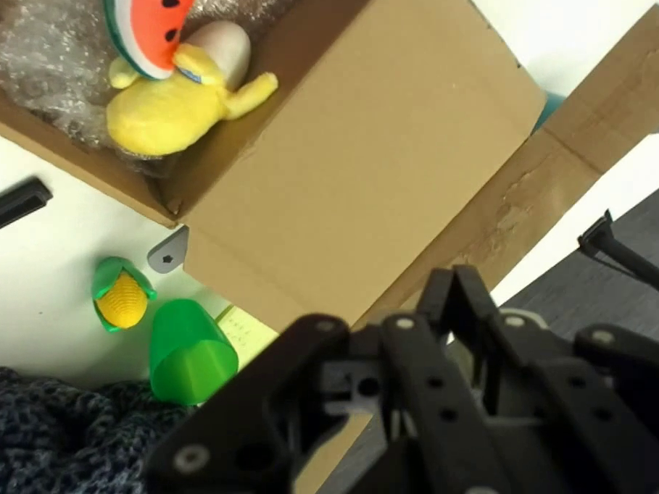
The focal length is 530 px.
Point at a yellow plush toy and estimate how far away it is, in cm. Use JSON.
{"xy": [164, 112], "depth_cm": 33.5}
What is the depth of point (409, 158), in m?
0.383
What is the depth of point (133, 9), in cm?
30.0
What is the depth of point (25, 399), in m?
0.433
